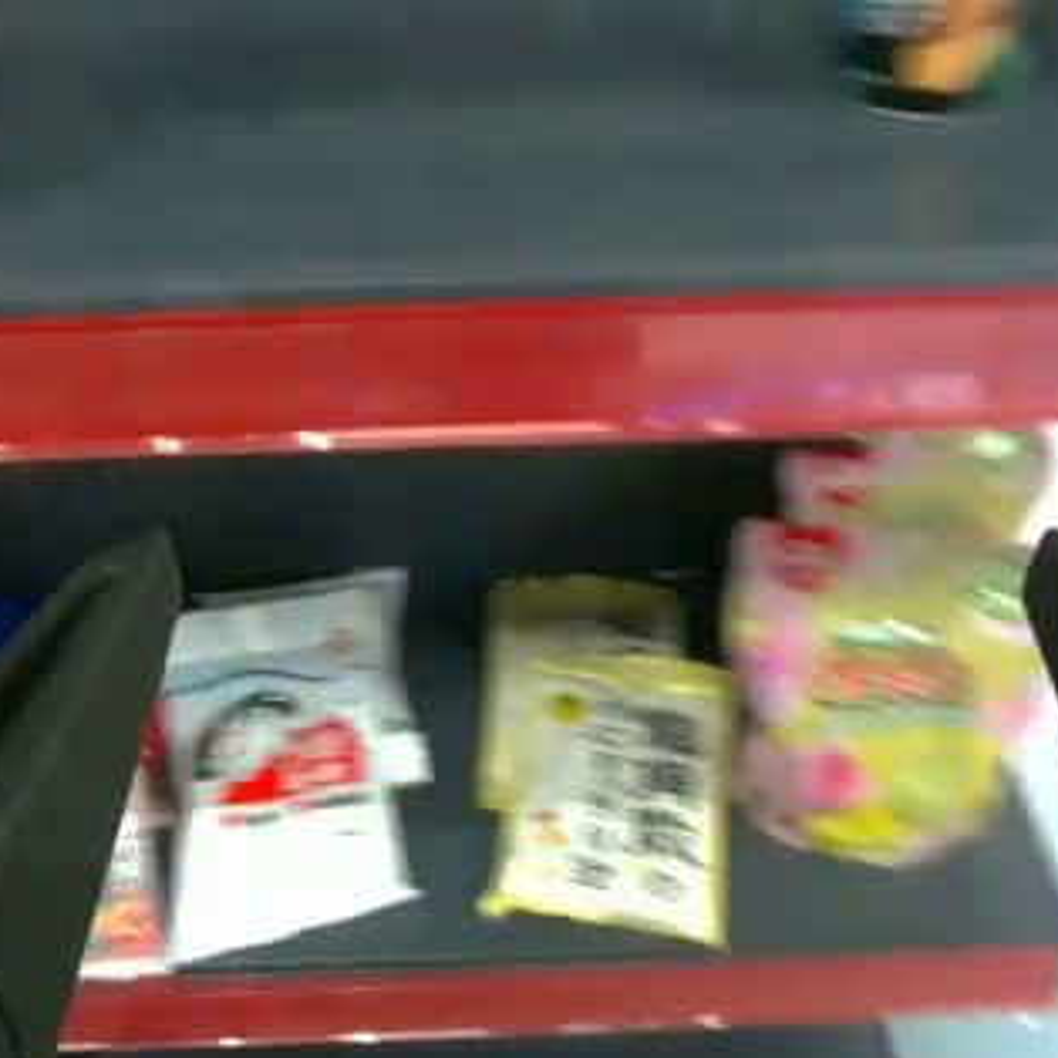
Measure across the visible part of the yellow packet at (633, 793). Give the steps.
True size ≈ 11.8 cm
Edge pixels: (530, 779), (723, 806)
Size in pixels = sqrt((723 - 530)^2 + (806 - 779)^2) = 195 px
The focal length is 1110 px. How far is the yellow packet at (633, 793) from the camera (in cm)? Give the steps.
Depth = focal length * true size / size in pixels = 1110 * 11.8 / 195 = 67.2 cm
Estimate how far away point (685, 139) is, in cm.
38.1
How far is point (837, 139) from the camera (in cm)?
37.8
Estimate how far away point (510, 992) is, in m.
0.63
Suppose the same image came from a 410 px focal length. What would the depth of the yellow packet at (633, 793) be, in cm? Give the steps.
Depth = focal length * true size / size in pixels = 410 * 11.8 / 195 = 24.8 cm
